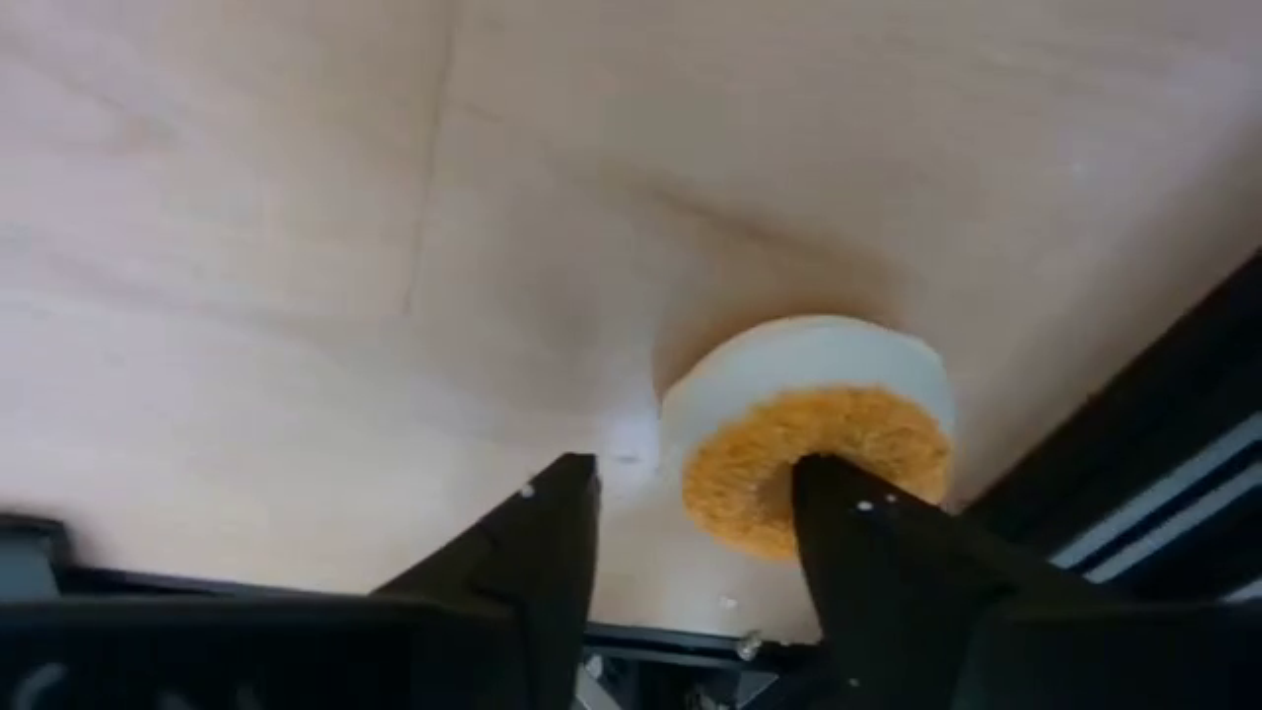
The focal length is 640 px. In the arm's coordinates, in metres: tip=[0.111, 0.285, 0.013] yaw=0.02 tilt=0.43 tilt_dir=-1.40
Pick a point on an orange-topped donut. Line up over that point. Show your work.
Orange-topped donut: pixel (813, 442)
Spot straight below the gripper: (698, 471)
Error right in the picture ≈ 0.016 m
Error up in the picture ≈ 0.011 m
Picture right, in the arm's axes = (cos(yaw), sin(yaw)) = (cos(0.02), sin(0.02)) = (1.000, 0.020)
Picture up, in the arm's axes = (-sin(yaw), cos(yaw)) = (-0.020, 1.000)
Move = error right · picture right + error up · picture up = 0.016 · (1.000, 0.020) + 0.011 · (-0.020, 1.000) = (0.016, 0.011) m
Goal = tip + move = (0.111, 0.285) + (0.016, 0.011) = (0.127, 0.296) m
Length of the move = √(0.016² + 0.011²) = 0.019 m
Lined up to begin with (within 0.02 m)? 0.019 < 0.02, so yes
